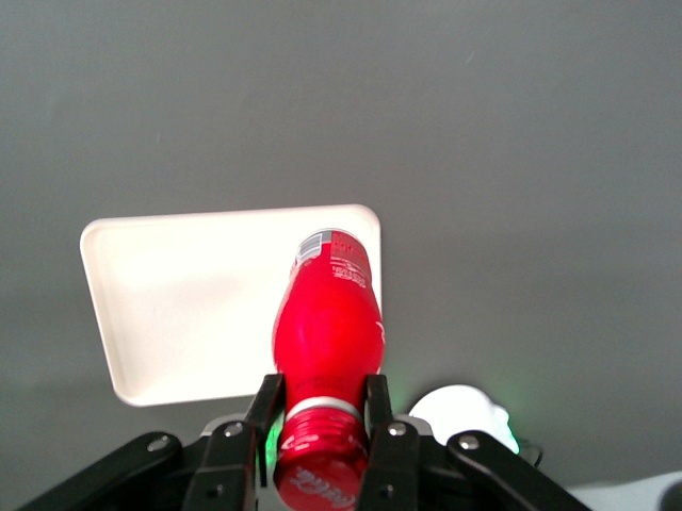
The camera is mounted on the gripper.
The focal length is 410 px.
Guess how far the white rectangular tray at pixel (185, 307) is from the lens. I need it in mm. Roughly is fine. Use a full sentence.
The scene depth at the white rectangular tray at pixel (185, 307) is 560 millimeters.
